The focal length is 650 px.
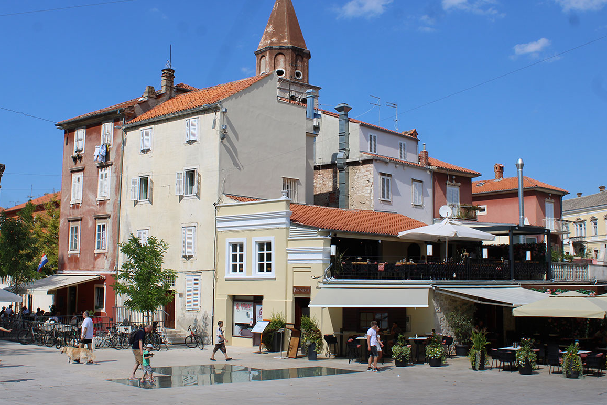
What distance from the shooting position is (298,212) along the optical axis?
2973 centimetres

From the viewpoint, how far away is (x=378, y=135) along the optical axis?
135 feet

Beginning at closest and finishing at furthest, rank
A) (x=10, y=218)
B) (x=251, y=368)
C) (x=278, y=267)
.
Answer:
(x=251, y=368), (x=278, y=267), (x=10, y=218)

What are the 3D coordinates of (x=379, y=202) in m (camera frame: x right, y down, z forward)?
(4.46, 0.01, 38.17)

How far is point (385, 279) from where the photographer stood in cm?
2537

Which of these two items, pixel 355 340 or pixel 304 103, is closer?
pixel 355 340

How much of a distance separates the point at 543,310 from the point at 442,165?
24417 mm

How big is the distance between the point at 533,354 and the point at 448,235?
7193 mm

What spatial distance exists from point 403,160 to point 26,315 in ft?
79.4

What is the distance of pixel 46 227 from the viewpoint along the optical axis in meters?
46.2

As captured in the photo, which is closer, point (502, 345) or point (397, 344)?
point (397, 344)

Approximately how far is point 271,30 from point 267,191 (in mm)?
19635

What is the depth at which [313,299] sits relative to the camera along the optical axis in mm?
23568

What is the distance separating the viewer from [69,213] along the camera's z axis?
3979 centimetres

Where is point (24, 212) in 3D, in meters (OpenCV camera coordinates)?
(-19.00, 0.69, 43.80)

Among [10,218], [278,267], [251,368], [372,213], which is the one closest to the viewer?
[251,368]

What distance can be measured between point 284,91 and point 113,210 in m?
16.5

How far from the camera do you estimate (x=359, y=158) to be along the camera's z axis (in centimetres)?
3870

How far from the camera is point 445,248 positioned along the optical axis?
34288mm

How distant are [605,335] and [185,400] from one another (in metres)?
16.6

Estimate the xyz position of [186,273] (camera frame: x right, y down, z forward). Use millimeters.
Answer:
(-5820, 3540, 32306)

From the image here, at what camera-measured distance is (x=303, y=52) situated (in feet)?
161

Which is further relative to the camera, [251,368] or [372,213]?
[372,213]
